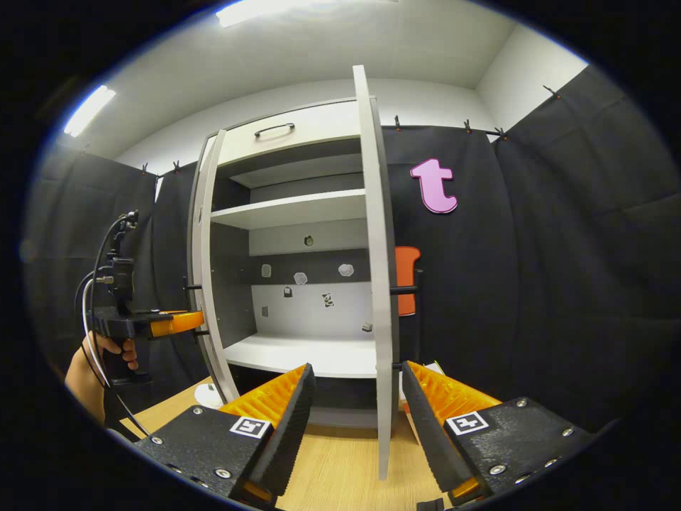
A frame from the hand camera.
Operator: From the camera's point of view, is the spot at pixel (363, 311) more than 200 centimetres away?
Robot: no
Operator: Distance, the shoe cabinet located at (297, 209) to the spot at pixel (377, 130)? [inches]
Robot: About 12.1 inches apart.
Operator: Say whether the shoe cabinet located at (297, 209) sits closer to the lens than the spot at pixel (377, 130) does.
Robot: no
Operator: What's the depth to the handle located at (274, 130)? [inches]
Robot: Around 21.0 inches.
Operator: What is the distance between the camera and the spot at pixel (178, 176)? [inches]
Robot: Estimated at 45.2 inches.
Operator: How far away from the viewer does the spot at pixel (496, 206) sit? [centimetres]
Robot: Maybe 84.6 centimetres.
